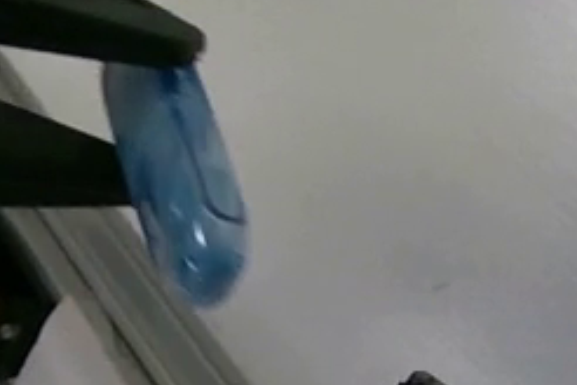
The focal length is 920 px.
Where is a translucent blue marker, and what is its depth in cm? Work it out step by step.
Position in the image: (172, 153)
Opposite edges: (132, 194), (228, 163)
Apparent size = sqrt((228 - 132)^2 + (194 - 163)^2) = 101 px
Real size: about 2.0 cm
Depth = focal length * real size / apparent size = 920 * 2.0 / 101 = 18.2 cm
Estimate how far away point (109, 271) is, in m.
0.558
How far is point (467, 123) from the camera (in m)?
0.381
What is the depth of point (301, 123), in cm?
44.9
